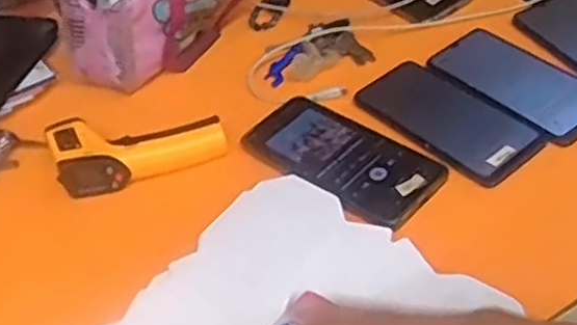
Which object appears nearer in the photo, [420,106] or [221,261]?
[221,261]

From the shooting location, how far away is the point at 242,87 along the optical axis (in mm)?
698

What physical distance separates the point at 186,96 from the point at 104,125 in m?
0.081

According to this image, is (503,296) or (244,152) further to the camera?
(244,152)

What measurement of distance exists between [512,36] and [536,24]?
2.9 cm

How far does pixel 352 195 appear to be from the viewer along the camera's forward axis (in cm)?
56.2

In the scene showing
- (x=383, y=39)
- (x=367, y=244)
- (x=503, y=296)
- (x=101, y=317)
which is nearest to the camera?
(x=503, y=296)

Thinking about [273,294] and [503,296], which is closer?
[503,296]

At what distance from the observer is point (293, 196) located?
1.807 feet

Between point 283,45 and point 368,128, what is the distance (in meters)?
0.153

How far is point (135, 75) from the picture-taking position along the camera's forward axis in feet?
2.291

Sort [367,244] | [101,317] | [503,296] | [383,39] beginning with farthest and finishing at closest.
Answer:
[383,39] > [101,317] > [367,244] > [503,296]

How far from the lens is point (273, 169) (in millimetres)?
603

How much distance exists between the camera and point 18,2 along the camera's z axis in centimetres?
90.0

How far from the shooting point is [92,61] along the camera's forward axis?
0.704m

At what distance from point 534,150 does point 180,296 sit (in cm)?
29.5

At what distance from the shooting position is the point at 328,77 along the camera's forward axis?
677 millimetres

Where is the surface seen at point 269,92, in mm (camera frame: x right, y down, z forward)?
(-17, -65, 684)

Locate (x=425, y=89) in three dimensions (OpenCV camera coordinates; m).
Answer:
(0.122, -0.065, 0.636)

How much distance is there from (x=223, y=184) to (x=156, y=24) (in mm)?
176

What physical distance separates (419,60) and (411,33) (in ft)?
0.164

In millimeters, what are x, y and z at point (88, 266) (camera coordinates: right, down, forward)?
(-159, 83, 595)

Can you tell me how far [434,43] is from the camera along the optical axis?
68.9 cm
